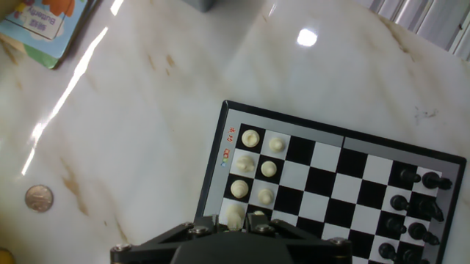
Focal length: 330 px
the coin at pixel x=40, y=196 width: 2.5 cm.
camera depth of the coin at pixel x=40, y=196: 30.2 cm.
